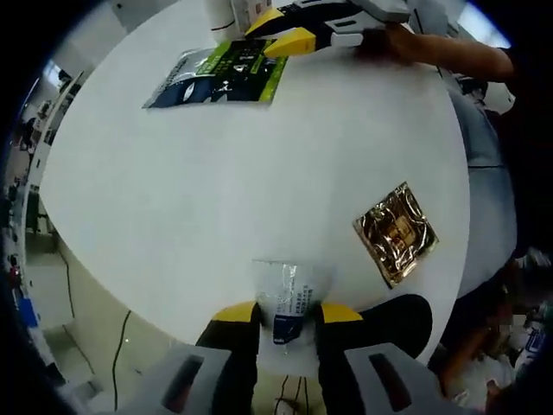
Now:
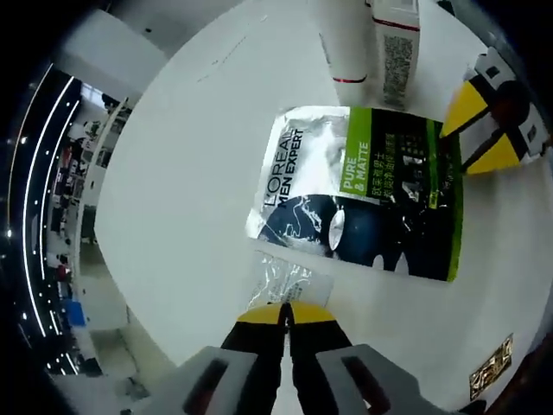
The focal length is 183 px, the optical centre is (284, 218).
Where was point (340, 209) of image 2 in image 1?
[193, 82]
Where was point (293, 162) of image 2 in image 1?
[178, 71]
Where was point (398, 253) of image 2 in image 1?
[222, 94]
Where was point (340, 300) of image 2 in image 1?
[182, 123]
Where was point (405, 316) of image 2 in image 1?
[226, 126]
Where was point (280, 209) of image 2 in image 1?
[164, 92]
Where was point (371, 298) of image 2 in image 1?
[201, 118]
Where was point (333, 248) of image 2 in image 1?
[184, 99]
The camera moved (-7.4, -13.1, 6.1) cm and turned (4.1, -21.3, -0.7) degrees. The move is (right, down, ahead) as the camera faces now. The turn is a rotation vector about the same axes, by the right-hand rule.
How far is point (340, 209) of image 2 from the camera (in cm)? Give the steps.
Same point in image 1: (193, 82)
Lens distortion: too large to triangulate
Depth by eye ≈ 11.5 cm
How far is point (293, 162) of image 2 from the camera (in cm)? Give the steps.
Same point in image 1: (178, 71)
Lens distortion: too large to triangulate
Depth by eye ≈ 13.3 cm
